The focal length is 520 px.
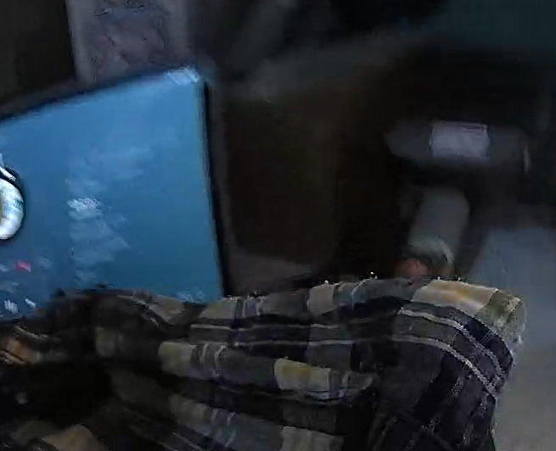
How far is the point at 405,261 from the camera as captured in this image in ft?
0.94

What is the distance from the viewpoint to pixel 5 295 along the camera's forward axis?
35.4 cm

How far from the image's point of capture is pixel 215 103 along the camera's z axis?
33.2 centimetres

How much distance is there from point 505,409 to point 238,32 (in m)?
0.31

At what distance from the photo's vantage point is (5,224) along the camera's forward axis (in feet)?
1.15

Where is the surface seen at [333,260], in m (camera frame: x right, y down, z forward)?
(0.038, 0.024, 0.358)

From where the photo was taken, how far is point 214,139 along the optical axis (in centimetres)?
33.1

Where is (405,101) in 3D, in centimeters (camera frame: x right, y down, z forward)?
(8.6, -8.8, 35.3)

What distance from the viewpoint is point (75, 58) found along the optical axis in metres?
0.42

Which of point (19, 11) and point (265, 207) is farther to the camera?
point (19, 11)

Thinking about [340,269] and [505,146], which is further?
[340,269]

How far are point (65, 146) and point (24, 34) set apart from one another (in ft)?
0.82

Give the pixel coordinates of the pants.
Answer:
[268,357]

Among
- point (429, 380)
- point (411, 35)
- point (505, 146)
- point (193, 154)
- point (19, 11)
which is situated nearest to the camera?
point (429, 380)

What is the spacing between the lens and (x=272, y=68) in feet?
1.09

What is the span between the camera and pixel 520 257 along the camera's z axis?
1.118 ft

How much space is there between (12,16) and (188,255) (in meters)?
0.37

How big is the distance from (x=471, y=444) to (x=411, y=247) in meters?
0.20
